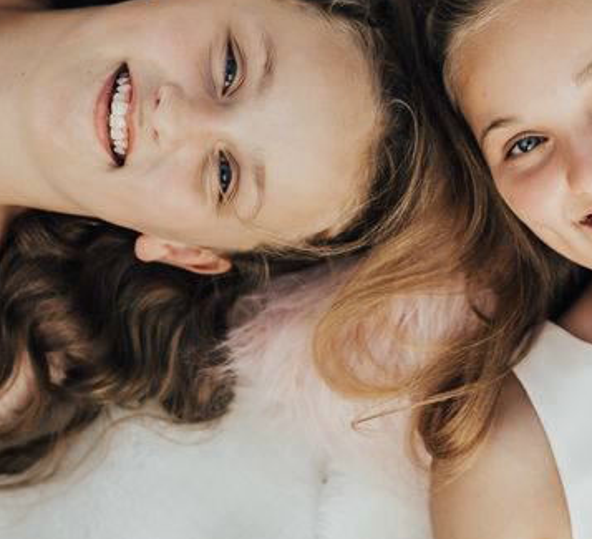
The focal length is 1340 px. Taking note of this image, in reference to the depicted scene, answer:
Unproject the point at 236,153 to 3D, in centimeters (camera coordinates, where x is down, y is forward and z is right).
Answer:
(-16, 185, -8)

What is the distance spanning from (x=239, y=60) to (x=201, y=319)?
0.56 metres

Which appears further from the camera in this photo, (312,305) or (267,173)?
(312,305)

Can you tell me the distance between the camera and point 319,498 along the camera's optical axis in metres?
2.28

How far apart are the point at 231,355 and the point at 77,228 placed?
13.0 inches

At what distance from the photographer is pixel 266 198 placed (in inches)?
74.2

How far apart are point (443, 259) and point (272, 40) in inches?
18.8

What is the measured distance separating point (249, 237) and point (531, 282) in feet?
1.54

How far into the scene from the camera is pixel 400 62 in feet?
6.77

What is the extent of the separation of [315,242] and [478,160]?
0.93 feet

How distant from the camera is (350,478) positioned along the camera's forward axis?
226cm

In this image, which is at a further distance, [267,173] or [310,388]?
[310,388]

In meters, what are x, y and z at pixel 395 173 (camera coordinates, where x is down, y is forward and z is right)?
(-0.15, 2.04, 0.15)

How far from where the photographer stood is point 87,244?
2.26 m

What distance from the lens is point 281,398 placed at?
2231 millimetres

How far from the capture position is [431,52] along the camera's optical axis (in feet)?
6.65

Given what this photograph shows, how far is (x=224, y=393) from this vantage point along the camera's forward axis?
2268mm

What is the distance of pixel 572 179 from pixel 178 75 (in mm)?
549

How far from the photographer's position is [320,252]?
2097mm

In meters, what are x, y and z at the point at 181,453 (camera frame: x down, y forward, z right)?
(0.31, 2.29, -0.19)

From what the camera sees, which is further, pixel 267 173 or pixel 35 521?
pixel 35 521
